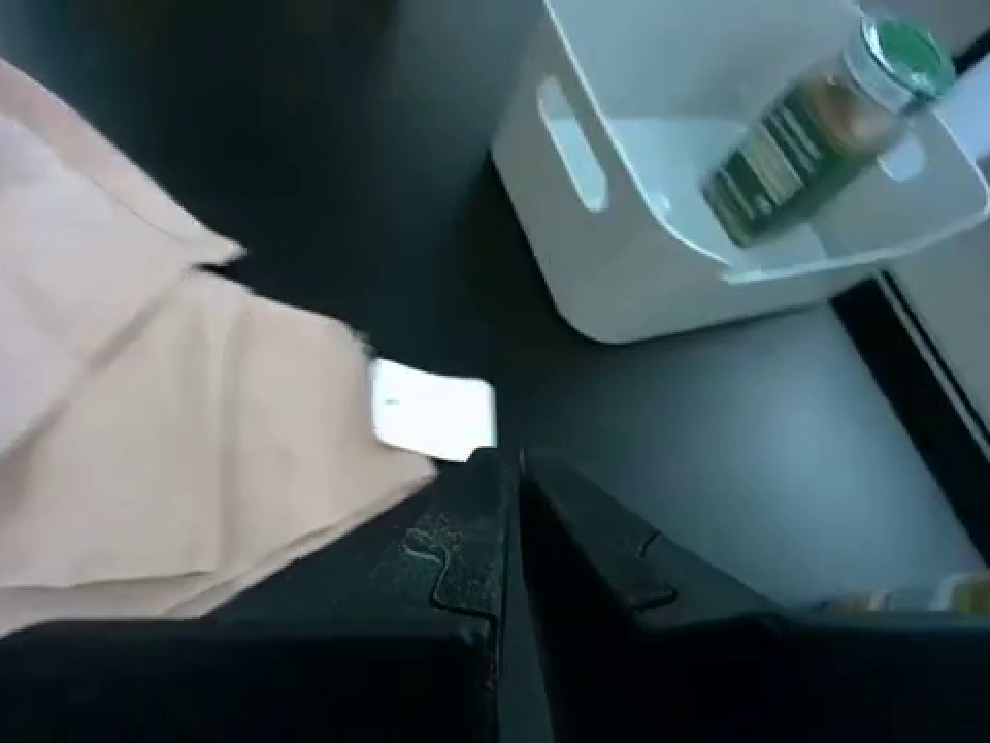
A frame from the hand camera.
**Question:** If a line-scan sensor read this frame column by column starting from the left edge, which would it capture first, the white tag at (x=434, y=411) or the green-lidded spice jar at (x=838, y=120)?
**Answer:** the white tag

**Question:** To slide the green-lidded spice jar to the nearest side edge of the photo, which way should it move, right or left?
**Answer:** right

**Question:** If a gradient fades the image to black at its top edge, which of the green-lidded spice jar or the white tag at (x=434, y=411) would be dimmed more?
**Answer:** the green-lidded spice jar

